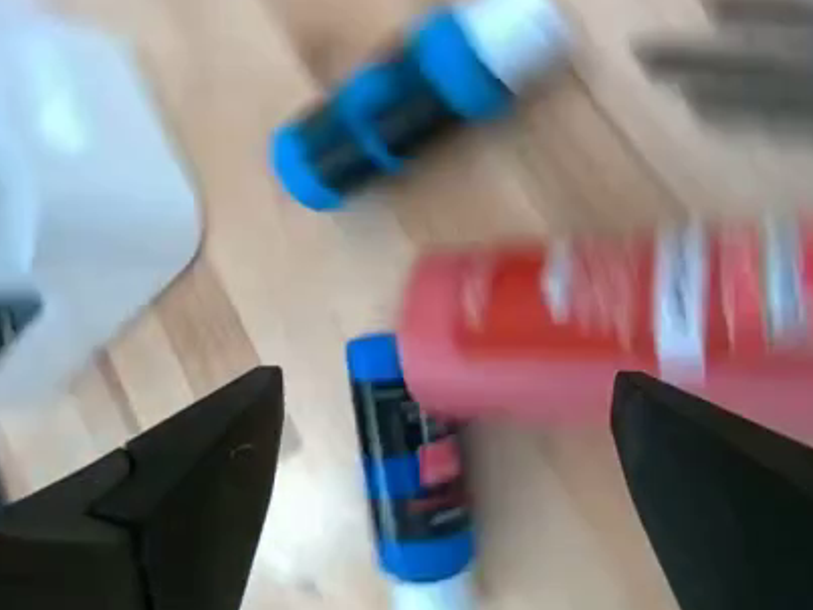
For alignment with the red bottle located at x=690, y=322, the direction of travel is right.
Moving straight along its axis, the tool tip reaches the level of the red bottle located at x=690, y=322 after 29 mm.
